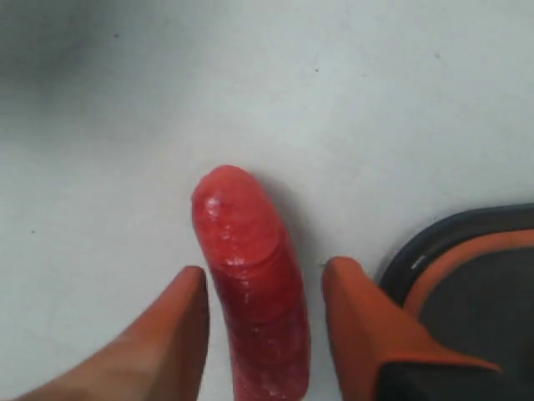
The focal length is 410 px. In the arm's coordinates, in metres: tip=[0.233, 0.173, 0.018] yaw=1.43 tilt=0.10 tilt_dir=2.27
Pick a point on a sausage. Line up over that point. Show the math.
Sausage: at (238, 226)
Where the gripper would land: (271, 296)
Offset right in the picture ≈ -0.009 m
Offset up in the picture ≈ 0.021 m
Picture right, in the arm's axes = (cos(yaw), sin(yaw)) = (cos(1.43), sin(1.43)) = (0.140, 0.990)
Picture up, in the arm's axes = (-sin(yaw), cos(yaw)) = (-0.990, 0.140)
Move = offset right * picture right + offset up * picture up = -0.009 * (0.140, 0.990) + 0.021 * (-0.990, 0.140) = (-0.022, -0.006) m
Goal = tip + move = (0.233, 0.173) + (-0.022, -0.006) = (0.211, 0.167) m
Length of the move = sqrt((-0.022)^2 + (-0.006)^2) = 0.023 m
Lined up already (within 0.02 m)? 0.023 >= 0.02, so no
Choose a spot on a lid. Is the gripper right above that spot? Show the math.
Lid: at (476, 308)
Where the gripper would land: (271, 296)
Offset right in the picture ≈ 0.087 m
Offset up in the picture ≈ -0.026 m
Picture right, in the arm's axes = (cos(yaw), sin(yaw)) = (cos(1.43), sin(1.43)) = (0.140, 0.990)
Picture up, in the arm's axes = (-sin(yaw), cos(yaw)) = (-0.990, 0.140)
Move = offset right * picture right + offset up * picture up = 0.087 * (0.140, 0.990) + (-0.026) * (-0.990, 0.140) = (0.038, 0.082) m
Goal = tip + move = (0.233, 0.173) + (0.038, 0.082) = (0.271, 0.255) m
Length of the move = sqrt(0.038^2 + 0.082^2) = 0.090 m
Lined up (within 0.02 m)? 0.090 >= 0.02, so no
